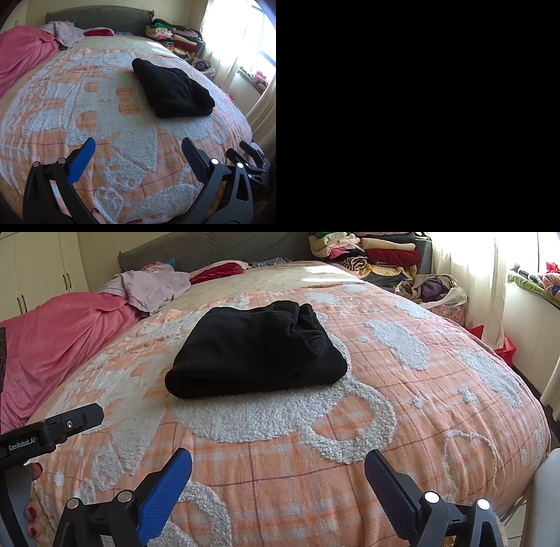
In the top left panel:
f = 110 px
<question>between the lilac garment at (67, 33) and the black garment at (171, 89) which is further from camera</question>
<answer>the lilac garment</answer>
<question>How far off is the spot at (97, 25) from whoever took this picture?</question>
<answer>135.5 centimetres</answer>
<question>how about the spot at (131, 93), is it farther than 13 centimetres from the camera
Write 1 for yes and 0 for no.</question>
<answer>1</answer>
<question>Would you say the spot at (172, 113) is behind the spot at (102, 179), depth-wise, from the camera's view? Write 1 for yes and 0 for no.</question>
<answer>1</answer>
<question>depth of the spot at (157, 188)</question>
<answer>13.2 centimetres</answer>
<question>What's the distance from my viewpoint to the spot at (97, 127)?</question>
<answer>18.3 centimetres</answer>
